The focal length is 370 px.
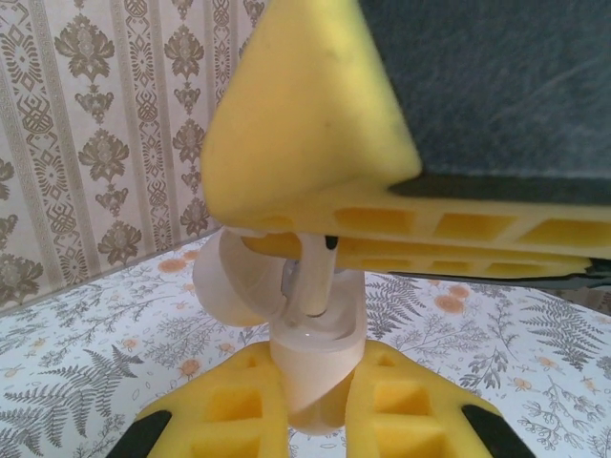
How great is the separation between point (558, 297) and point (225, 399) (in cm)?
62.9

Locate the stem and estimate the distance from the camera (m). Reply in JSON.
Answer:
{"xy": [318, 277], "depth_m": 0.066}

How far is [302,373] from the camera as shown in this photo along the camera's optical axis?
0.074 m

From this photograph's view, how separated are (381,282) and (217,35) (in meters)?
0.469

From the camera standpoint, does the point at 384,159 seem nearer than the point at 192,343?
Yes

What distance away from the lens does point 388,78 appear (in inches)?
1.29

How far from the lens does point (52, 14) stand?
42.1cm

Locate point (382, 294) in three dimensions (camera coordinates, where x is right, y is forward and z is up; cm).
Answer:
(10.5, 53.3, -9.3)

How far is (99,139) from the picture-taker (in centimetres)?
50.2

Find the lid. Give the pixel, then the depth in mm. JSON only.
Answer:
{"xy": [237, 286], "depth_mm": 70}

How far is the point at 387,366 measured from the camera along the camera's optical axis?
76 millimetres

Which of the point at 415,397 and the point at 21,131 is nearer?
the point at 415,397

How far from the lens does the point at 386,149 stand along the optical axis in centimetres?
3.2

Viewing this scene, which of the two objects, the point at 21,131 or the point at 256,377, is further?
the point at 21,131

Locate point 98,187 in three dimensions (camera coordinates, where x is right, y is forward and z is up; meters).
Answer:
(-0.296, 0.521, 0.059)

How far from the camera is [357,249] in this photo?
6.3 cm

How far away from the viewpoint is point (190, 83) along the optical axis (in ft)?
1.911

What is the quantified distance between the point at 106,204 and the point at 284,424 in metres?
0.563

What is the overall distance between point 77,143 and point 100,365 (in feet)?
0.937
